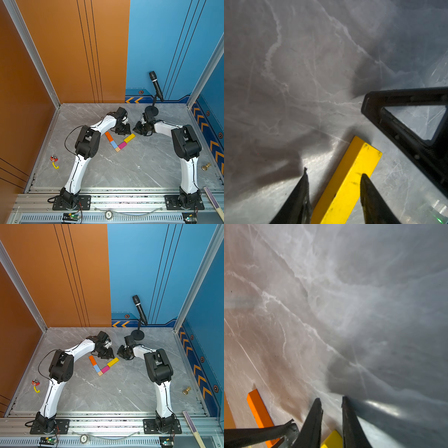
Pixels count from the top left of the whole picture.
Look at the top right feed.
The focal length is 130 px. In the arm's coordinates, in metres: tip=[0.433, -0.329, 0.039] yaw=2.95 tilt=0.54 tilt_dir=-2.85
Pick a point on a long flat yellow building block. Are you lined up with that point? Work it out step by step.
Long flat yellow building block: pixel (362, 155)
Where the gripper would land: (325, 165)
Offset right in the image ≈ 0.028 m
Offset up in the image ≈ 0.011 m
Image right, in the arm's axes = (cos(yaw), sin(yaw)) = (cos(2.95), sin(2.95)) = (-0.982, 0.190)
Image up, in the arm's axes = (-sin(yaw), cos(yaw)) = (-0.190, -0.982)
Move = offset right × image right + offset up × image up = 0.028 × (-0.982, 0.190) + 0.011 × (-0.190, -0.982) = (-0.030, -0.005) m
Target = tip + move = (0.433, -0.329) + (-0.030, -0.005) = (0.403, -0.334) m
Length of the move = √((-0.030)² + (-0.005)²) = 0.030 m
Lined up (within 0.02 m)? 0.030 ≥ 0.02, so no
